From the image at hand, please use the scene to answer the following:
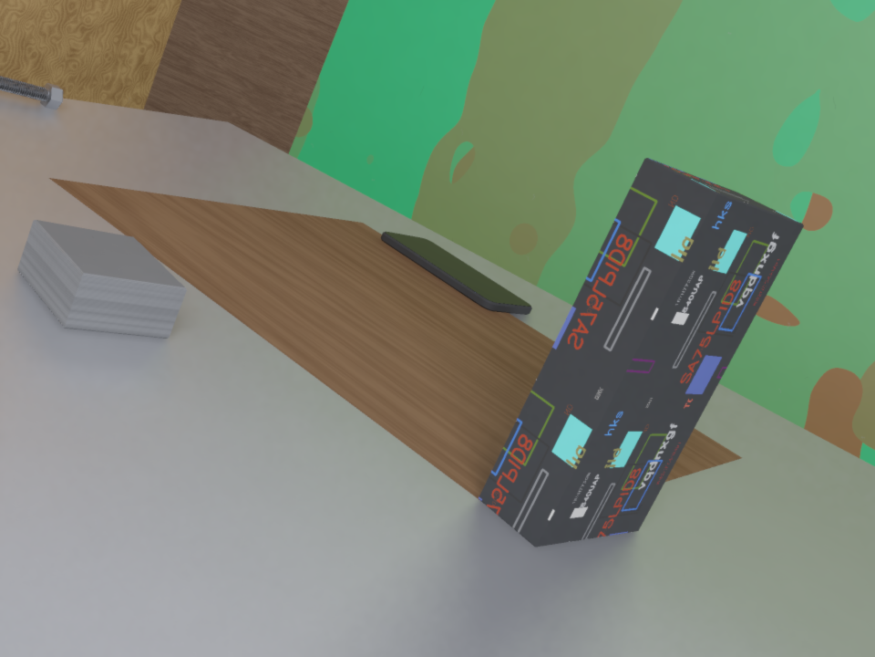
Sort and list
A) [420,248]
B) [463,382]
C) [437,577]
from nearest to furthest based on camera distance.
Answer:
[437,577] < [463,382] < [420,248]

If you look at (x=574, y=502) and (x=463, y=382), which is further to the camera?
(x=463, y=382)

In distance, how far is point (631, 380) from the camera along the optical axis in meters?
0.484

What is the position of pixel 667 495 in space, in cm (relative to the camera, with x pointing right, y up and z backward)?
(14.3, -10.4, -65.2)

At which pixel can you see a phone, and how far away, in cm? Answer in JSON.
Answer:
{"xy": [457, 274], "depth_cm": 93.7}

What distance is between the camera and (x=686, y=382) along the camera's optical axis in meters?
0.525

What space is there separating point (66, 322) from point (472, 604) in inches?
9.37

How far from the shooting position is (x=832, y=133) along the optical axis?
1.118m

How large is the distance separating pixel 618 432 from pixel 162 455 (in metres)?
0.211

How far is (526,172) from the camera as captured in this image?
125.4 cm

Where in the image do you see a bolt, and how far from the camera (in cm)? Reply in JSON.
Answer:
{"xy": [44, 95], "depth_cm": 89.9}

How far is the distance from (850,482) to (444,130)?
0.649 m

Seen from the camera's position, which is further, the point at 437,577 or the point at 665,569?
the point at 665,569

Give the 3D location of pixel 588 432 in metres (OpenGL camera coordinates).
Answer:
(0.070, -0.048, -0.487)

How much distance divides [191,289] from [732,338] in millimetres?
316

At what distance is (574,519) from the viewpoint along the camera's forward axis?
516 millimetres

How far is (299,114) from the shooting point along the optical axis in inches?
159.55

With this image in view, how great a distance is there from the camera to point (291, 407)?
53.5cm

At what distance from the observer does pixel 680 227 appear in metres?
0.464
